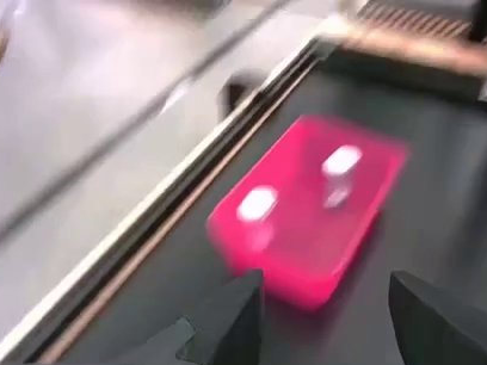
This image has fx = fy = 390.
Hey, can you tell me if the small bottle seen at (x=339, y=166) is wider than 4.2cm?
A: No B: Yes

A

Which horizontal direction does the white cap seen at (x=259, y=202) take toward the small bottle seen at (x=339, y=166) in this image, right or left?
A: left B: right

B

